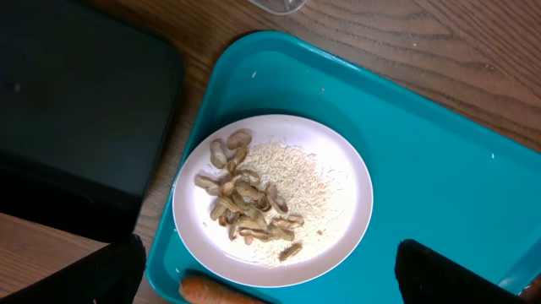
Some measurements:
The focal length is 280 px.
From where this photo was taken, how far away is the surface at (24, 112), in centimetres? 23.1 centimetres.
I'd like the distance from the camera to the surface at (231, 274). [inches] 11.3 inches.
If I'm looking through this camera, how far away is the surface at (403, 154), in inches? 10.4 inches.
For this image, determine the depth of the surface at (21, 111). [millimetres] 231 millimetres.
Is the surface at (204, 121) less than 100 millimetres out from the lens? Nope.
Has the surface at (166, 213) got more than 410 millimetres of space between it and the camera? Nope.
